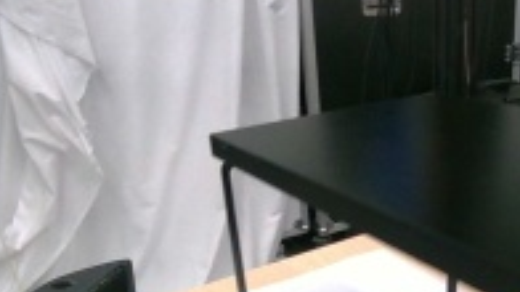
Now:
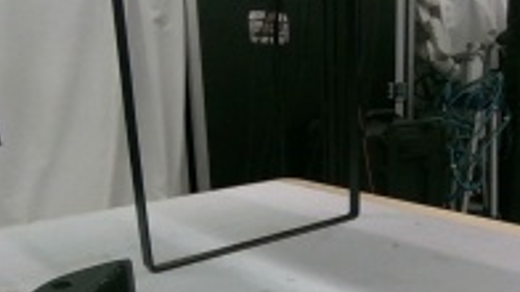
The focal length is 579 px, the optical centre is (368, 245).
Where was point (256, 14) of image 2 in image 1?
out of view
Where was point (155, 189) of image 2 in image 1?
hidden
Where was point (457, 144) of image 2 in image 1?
out of view
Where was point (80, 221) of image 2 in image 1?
out of view
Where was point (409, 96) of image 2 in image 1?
out of view
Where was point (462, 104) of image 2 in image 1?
out of view
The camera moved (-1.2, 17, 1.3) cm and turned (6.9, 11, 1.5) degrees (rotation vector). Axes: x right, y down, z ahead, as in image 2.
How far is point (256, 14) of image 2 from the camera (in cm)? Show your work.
Match in image 1: out of view, so can't triangulate
Estimated depth ≈ 202.0 cm
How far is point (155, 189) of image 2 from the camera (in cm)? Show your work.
Match in image 1: hidden, so can't triangulate
Estimated depth ≈ 182.0 cm
